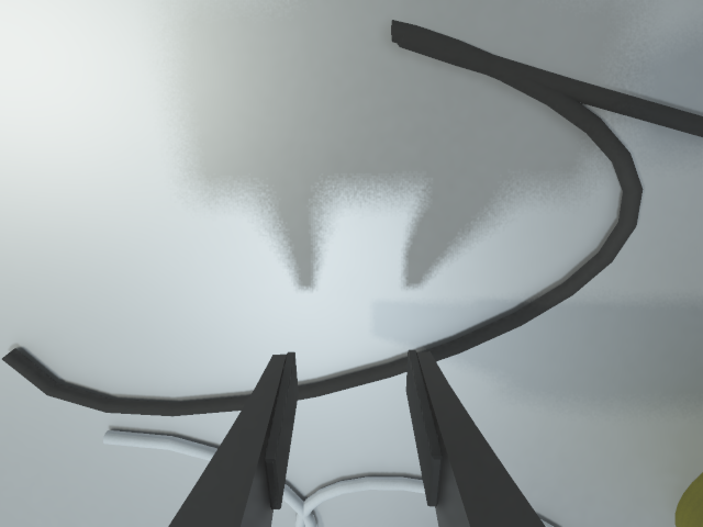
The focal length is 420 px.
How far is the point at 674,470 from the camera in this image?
186mm

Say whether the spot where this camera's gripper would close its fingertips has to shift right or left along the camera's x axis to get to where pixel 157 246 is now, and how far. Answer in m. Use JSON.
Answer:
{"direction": "left", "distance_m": 0.064}

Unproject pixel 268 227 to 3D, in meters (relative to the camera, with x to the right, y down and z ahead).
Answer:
(-0.027, -0.012, 0.138)

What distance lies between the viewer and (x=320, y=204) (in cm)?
13.5

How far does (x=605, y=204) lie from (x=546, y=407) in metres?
0.085

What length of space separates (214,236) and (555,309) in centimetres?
12.1

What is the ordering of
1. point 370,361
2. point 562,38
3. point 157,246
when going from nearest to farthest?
point 562,38, point 157,246, point 370,361

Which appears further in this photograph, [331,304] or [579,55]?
[331,304]

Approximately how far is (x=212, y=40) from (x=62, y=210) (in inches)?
2.86

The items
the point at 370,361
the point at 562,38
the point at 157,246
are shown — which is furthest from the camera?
the point at 370,361

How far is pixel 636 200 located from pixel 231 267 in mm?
131

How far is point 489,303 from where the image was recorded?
0.150 metres

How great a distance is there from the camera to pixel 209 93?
4.77 inches

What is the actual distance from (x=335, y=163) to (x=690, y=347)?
0.490 ft

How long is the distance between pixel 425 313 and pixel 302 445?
79mm

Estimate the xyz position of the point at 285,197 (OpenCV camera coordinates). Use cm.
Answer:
(-2.1, -2.1, 13.4)

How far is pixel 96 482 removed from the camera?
18.6 centimetres

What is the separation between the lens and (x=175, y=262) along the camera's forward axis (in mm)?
143

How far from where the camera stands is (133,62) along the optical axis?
0.386ft

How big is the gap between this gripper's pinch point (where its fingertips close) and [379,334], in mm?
39

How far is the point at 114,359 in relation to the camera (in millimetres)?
159

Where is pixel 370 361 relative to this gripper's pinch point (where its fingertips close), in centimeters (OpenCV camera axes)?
(0.7, 0.7, 4.3)

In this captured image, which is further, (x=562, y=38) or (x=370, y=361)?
(x=370, y=361)

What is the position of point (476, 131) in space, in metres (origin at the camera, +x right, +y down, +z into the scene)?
(0.037, -0.039, 0.126)

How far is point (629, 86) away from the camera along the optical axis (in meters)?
0.121
